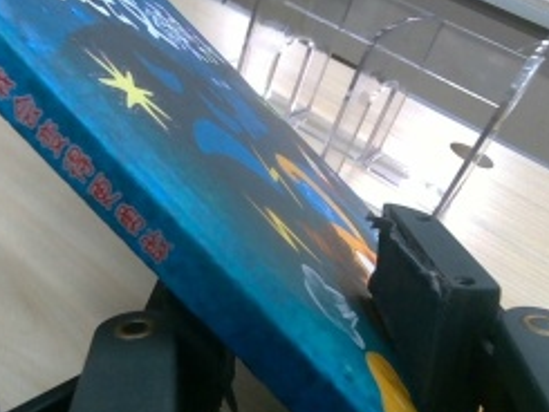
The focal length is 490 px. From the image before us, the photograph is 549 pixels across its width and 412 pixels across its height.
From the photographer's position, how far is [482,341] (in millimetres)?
74

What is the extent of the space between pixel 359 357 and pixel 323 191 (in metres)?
0.118

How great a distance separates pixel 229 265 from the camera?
66mm

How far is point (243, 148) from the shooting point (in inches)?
5.24

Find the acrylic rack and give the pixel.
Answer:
(395,68)

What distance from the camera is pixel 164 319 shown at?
0.072 m

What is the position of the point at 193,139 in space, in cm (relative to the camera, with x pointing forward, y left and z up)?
(9.2, 1.5, 1.2)

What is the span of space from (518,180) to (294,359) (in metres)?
0.520

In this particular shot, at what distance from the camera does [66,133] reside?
0.063 meters

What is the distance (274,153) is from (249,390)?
0.362 ft

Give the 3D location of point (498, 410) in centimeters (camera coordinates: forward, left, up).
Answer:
(7.1, -3.3, -3.0)

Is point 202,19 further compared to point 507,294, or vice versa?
point 202,19

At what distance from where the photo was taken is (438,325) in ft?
0.246

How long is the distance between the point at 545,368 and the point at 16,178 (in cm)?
28.3

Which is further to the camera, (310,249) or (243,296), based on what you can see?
(310,249)

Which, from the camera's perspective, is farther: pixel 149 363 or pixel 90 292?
pixel 90 292

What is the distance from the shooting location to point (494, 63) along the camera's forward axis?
325mm

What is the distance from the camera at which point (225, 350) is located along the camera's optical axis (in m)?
0.072
